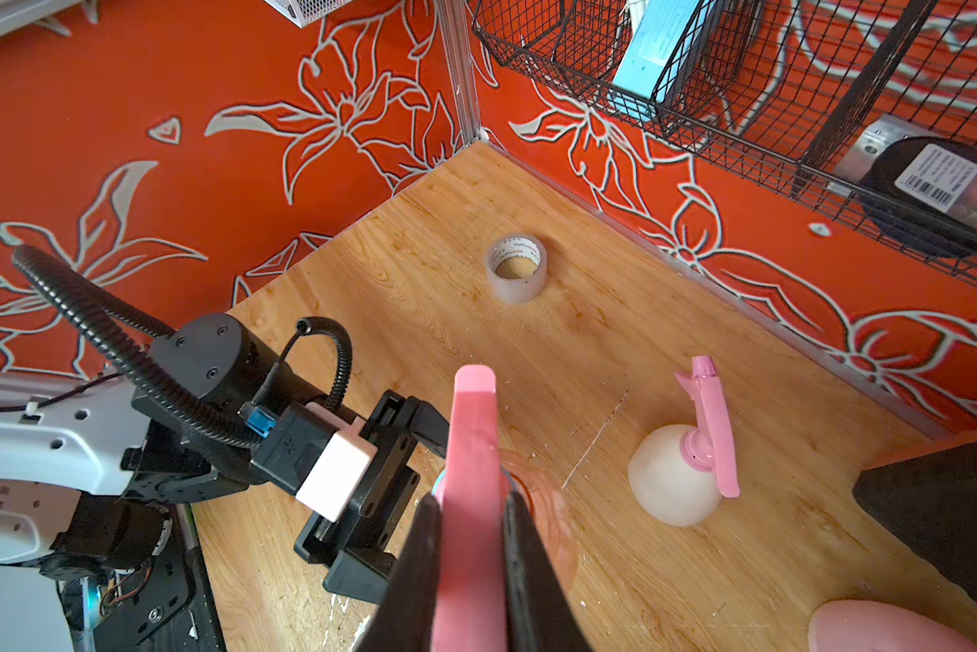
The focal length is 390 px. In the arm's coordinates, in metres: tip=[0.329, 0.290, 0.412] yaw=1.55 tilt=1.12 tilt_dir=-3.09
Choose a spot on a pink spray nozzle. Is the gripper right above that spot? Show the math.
Pink spray nozzle: pixel (706, 444)
Spot straight below the gripper: (475, 515)
Error right in the image: about 0.144 m
Error up in the image: about 0.080 m
Image right, in the arm's axes = (cos(yaw), sin(yaw)) = (cos(1.55), sin(1.55)) = (0.021, 1.000)
Image up, in the arm's axes = (-sin(yaw), cos(yaw)) = (-1.000, 0.021)
Move = error right * image right + error up * image up = 0.144 * (0.021, 1.000) + 0.080 * (-1.000, 0.021) = (-0.077, 0.146) m
Goal = tip + move = (0.329, 0.290) + (-0.077, 0.146) = (0.252, 0.436) m
Length of the move = sqrt((-0.077)^2 + 0.146^2) = 0.165 m
Lined up (within 0.02 m)? 0.165 >= 0.02, so no
